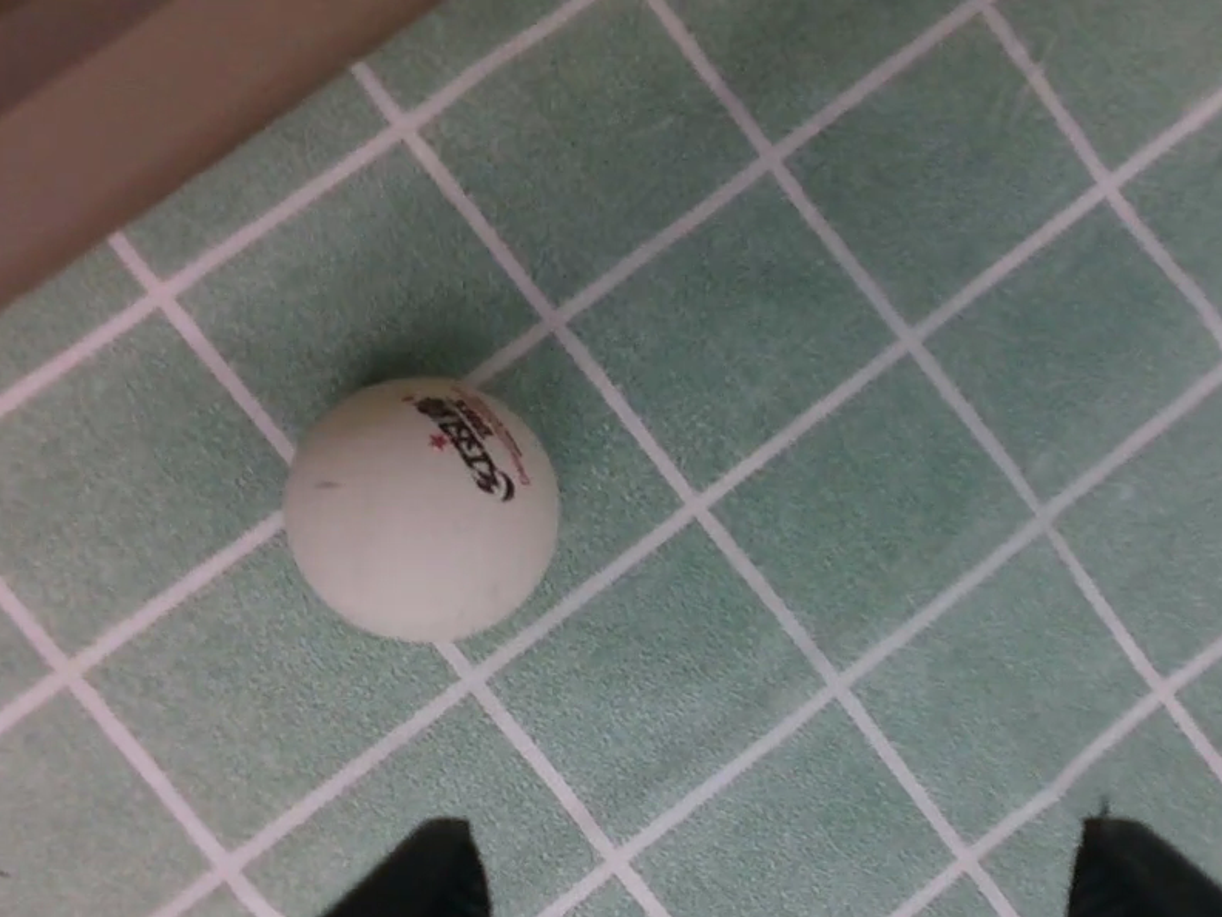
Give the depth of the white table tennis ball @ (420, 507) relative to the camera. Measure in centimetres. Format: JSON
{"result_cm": 19}
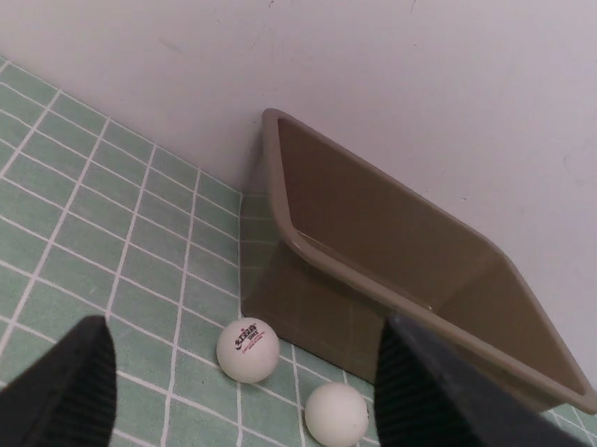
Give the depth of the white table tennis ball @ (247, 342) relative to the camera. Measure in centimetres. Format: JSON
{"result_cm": 38}
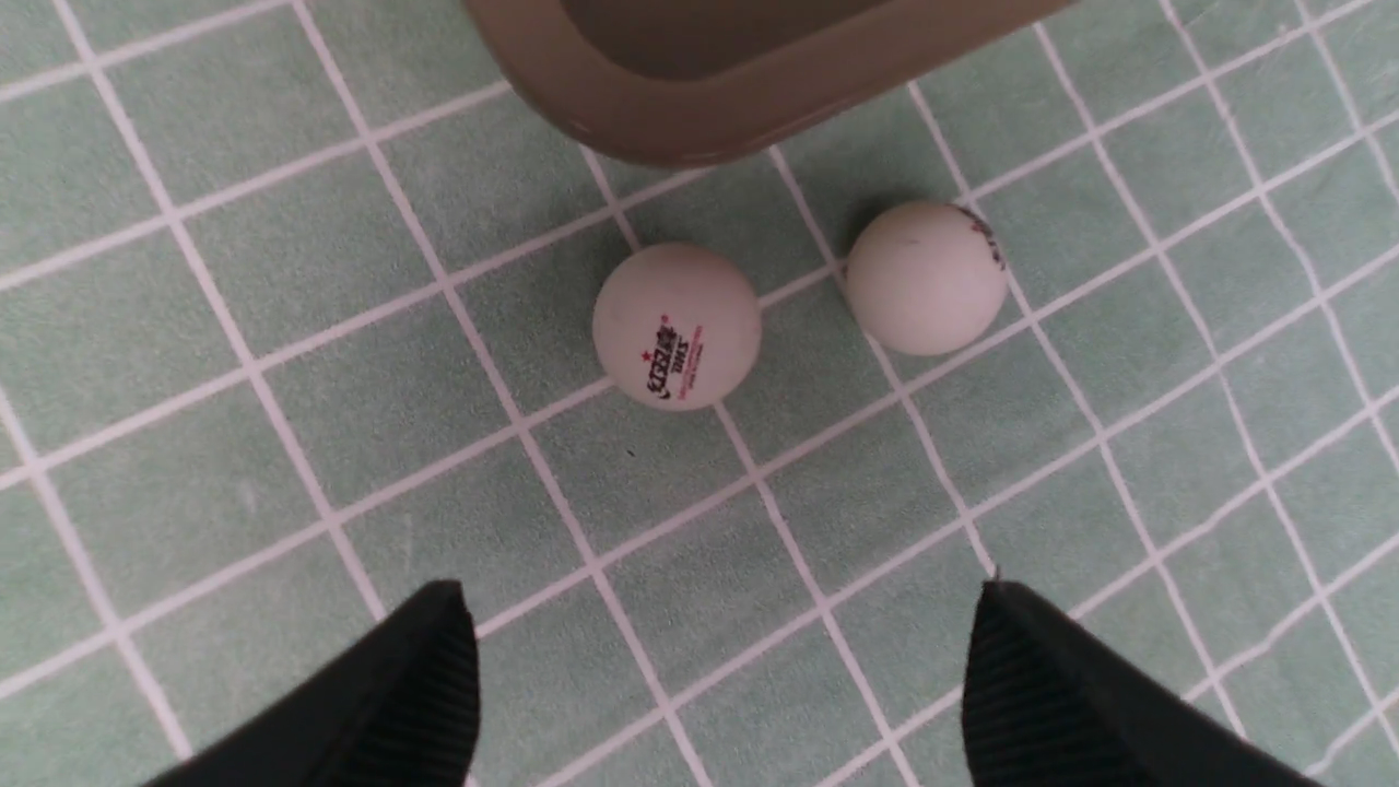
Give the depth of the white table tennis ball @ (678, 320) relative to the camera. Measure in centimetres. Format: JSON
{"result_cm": 21}
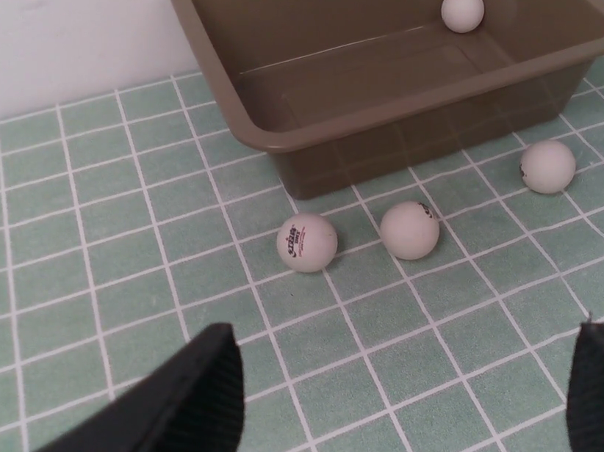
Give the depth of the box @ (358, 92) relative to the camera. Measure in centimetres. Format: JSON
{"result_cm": 57}
